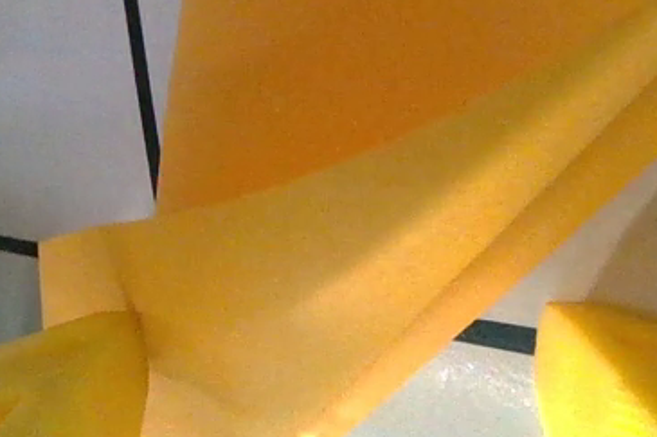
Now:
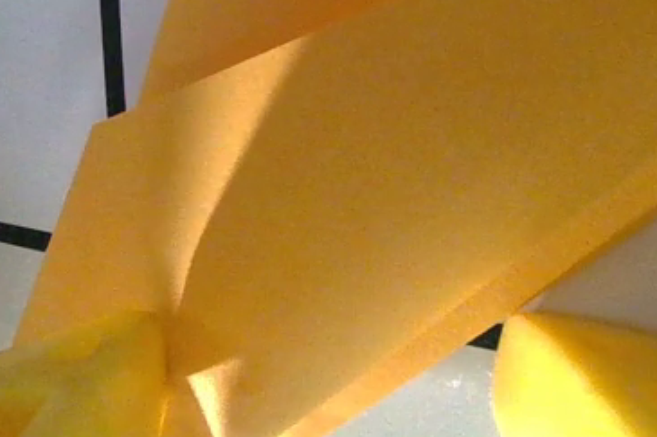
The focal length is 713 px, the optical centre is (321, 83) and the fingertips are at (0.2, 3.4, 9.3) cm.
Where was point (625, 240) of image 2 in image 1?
[576, 229]
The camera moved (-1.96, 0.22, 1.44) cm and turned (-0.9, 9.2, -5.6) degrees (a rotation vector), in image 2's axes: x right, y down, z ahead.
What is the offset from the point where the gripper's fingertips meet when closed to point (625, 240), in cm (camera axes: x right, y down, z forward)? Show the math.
In image 1: (576, 229)
Lens distortion: small
Without the rotation = (576, 229) rotated by (0.9, -9.2, 5.6) degrees = (438, 229)
Disparity in x = 438 - 625 = -187 px
Pixels from centre = 438 - 321 = 117 px
Depth = (focal length * move right - pixels from centre * move ahead) / disparity = (713 * (-1.96) - 117 * 1.44) / (-187) = (-1397.48 - 168.48) / (-187) = -1565.96 / (-187) = 8.4 cm
Right of the camera = (x - centre x) * depth / focal length = (625 - 321) * 8.4 / 713 = 3.6 cm
Down from the camera = (y - centre y) * depth / focal length = (240 - 83) * 8.4 / 713 = 1.8 cm
From the fingertips = (right, down, depth) - fingertips = (3.6, 1.8, 8.4) - (0.2, 3.4, 9.3) = (3.4, -1.6, -0.9) cm
Between the fingers? maybe
